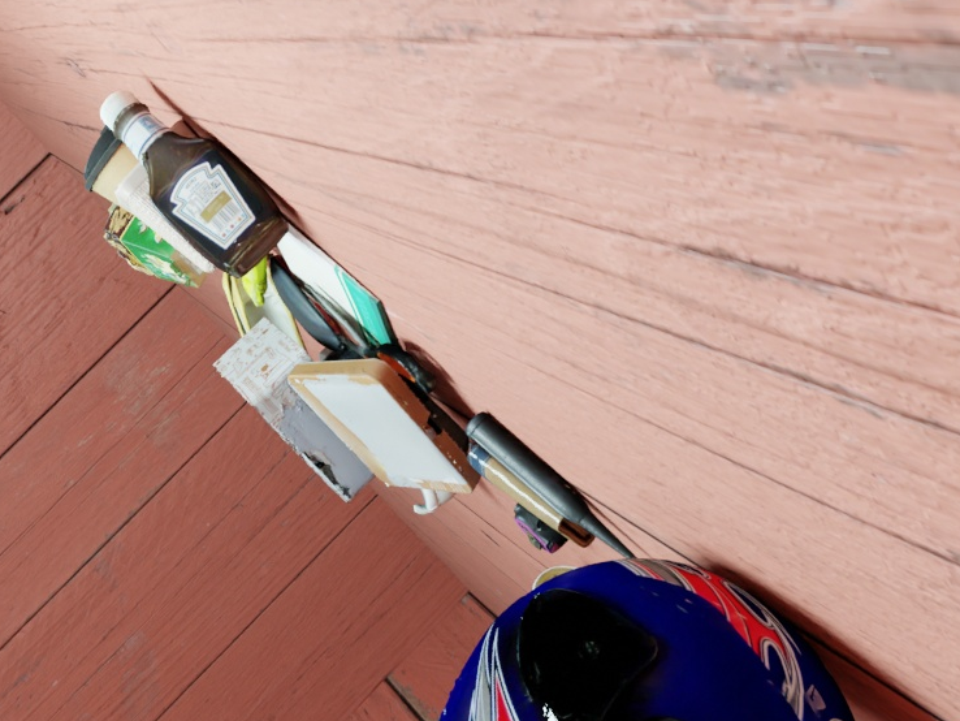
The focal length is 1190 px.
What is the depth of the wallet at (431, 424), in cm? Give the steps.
Edge pixels: (402, 380), (402, 476)
Physical size ≈ 10.9 cm
Size in the image = 476 - 380 = 96 px
Depth = focal length * physical size / size in the image = 1190 * 10.9 / 96 = 135.1 cm
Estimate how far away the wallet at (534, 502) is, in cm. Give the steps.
Edge pixels: (468, 451), (586, 546)
Physical size ≈ 13.7 cm
Size in the image = sqrt((586 - 468)^2 + (546 - 451)^2) = 151 px
Depth = focal length * physical size / size in the image = 1190 * 13.7 / 151 = 108.0 cm
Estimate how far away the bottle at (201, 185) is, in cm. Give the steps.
Edge pixels: (100, 109), (277, 244)
Physical size ≈ 19.2 cm
Size in the image = sqrt((277 - 100)^2 + (244 - 109)^2) = 223 px
Depth = focal length * physical size / size in the image = 1190 * 19.2 / 223 = 102.5 cm
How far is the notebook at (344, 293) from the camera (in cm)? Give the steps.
Edge pixels: (283, 236), (395, 340)
Physical size ≈ 14.6 cm
Size in the image = sqrt((395 - 283)^2 + (340 - 236)^2) = 153 px
Depth = focal length * physical size / size in the image = 1190 * 14.6 / 153 = 113.6 cm
